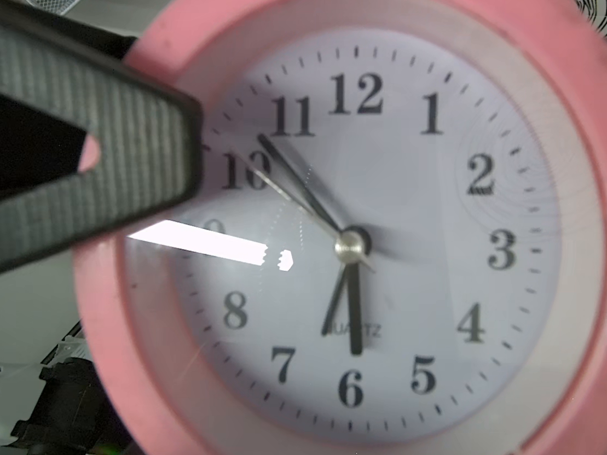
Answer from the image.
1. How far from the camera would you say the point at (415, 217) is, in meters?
0.069 meters
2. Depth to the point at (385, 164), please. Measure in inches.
2.7 inches
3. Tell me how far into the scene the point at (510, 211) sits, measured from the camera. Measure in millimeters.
63 millimeters
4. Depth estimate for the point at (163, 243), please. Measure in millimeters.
79 millimeters
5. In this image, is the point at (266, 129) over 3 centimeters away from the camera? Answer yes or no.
yes
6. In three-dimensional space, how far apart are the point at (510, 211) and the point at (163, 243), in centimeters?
6.8 centimeters
